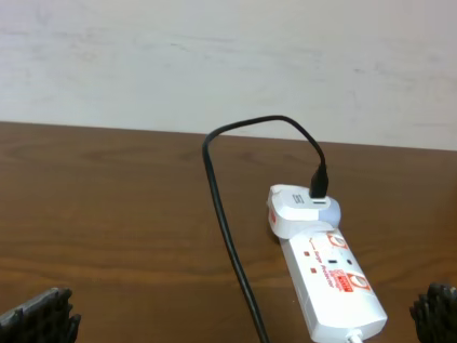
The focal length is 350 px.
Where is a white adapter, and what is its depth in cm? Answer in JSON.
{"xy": [344, 313], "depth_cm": 28.2}
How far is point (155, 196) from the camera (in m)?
0.445
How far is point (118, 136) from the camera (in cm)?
58.8
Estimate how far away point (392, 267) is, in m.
0.373
